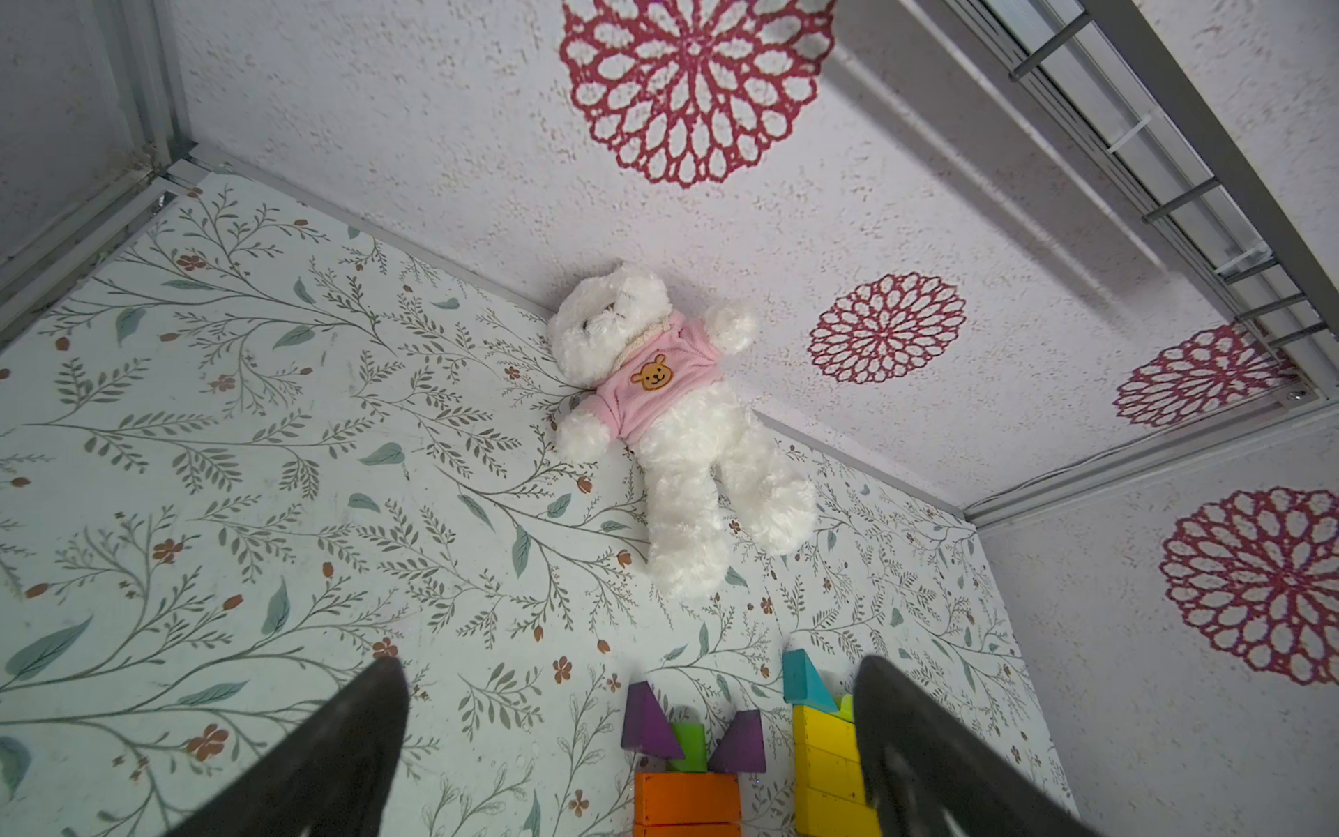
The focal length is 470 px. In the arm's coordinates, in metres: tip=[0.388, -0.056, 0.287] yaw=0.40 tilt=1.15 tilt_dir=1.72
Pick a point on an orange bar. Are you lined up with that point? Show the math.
Orange bar: pixel (676, 797)
Spot straight below the gripper: (419, 740)
Offset right in the picture ≈ 0.182 m
Offset up in the picture ≈ -0.029 m
Picture right, in the arm's axes = (cos(yaw), sin(yaw)) = (cos(0.40), sin(0.40)) = (0.921, 0.389)
Picture up, in the arm's axes = (-sin(yaw), cos(yaw)) = (-0.389, 0.921)
Move = offset right × picture right + offset up × picture up = 0.182 × (0.921, 0.389) + (-0.029) × (-0.389, 0.921) = (0.179, 0.044) m
New position = tip + move = (0.388, -0.056) + (0.179, 0.044) = (0.567, -0.012) m
Length of the move = √(0.179² + 0.044²) = 0.184 m
Lined up (within 0.02 m)? 0.184 ≥ 0.02, so no
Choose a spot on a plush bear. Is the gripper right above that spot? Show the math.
Plush bear: pixel (625, 344)
Spot straight below the gripper: (419, 740)
Offset right in the picture ≈ 0.095 m
Offset up in the picture ≈ 0.291 m
Picture right, in the arm's axes = (cos(yaw), sin(yaw)) = (cos(0.40), sin(0.40)) = (0.921, 0.389)
Picture up, in the arm's axes = (-sin(yaw), cos(yaw)) = (-0.389, 0.921)
Move = offset right × picture right + offset up × picture up = 0.095 × (0.921, 0.389) + 0.291 × (-0.389, 0.921) = (-0.026, 0.305) m
New position = tip + move = (0.388, -0.056) + (-0.026, 0.305) = (0.362, 0.249) m
Length of the move = √((-0.026)² + 0.305²) = 0.306 m
Lined up (within 0.02 m)? 0.306 ≥ 0.02, so no
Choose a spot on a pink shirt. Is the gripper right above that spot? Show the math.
Pink shirt: pixel (671, 367)
Spot straight below the gripper: (419, 740)
Offset right in the picture ≈ 0.139 m
Offset up in the picture ≈ 0.275 m
Picture right, in the arm's axes = (cos(yaw), sin(yaw)) = (cos(0.40), sin(0.40)) = (0.921, 0.389)
Picture up, in the arm's axes = (-sin(yaw), cos(yaw)) = (-0.389, 0.921)
Move = offset right × picture right + offset up × picture up = 0.139 × (0.921, 0.389) + 0.275 × (-0.389, 0.921) = (0.021, 0.307) m
New position = tip + move = (0.388, -0.056) + (0.021, 0.307) = (0.409, 0.251) m
Length of the move = √(0.021² + 0.307²) = 0.308 m
Lined up (within 0.02 m)? 0.308 ≥ 0.02, so no
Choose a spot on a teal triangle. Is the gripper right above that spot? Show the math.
Teal triangle: pixel (802, 684)
Spot straight below the gripper: (419, 740)
Offset right in the picture ≈ 0.317 m
Offset up in the picture ≈ 0.045 m
Picture right, in the arm's axes = (cos(yaw), sin(yaw)) = (cos(0.40), sin(0.40)) = (0.921, 0.389)
Picture up, in the arm's axes = (-sin(yaw), cos(yaw)) = (-0.389, 0.921)
Move = offset right × picture right + offset up × picture up = 0.317 × (0.921, 0.389) + 0.045 × (-0.389, 0.921) = (0.274, 0.165) m
New position = tip + move = (0.388, -0.056) + (0.274, 0.165) = (0.662, 0.109) m
Length of the move = √(0.274² + 0.165²) = 0.320 m
Lined up (within 0.02 m)? 0.320 ≥ 0.02, so no
